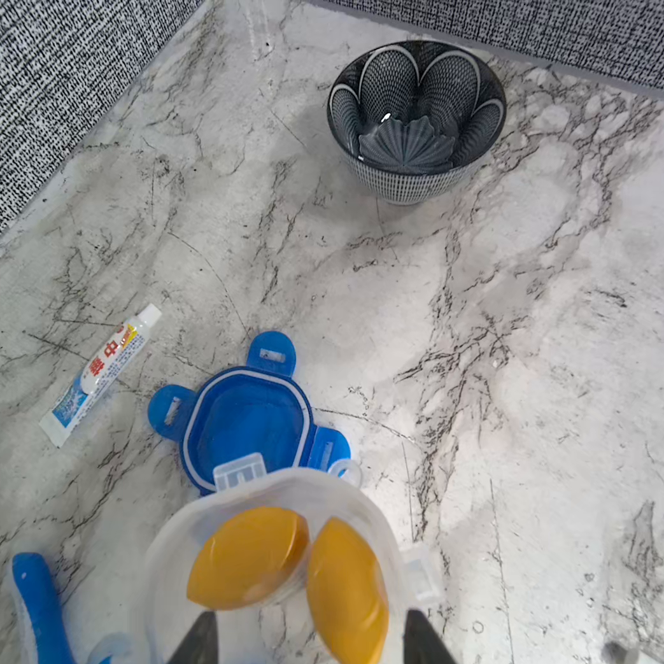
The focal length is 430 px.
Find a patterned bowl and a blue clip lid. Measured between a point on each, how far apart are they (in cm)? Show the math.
Patterned bowl: at (415, 97), depth: about 31.2 cm
Blue clip lid: at (245, 415), depth: about 26.9 cm
Difference across the image: about 24.6 cm
Depth difference = 31.2 - 26.9 = 4.3 cm
Distance = sqrt(difference across the image^2 + depth difference^2) = sqrt(24.6^2 + 4.3^2) = 25.0 cm
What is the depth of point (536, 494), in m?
0.244
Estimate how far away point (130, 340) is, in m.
0.283
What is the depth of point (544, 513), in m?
0.240
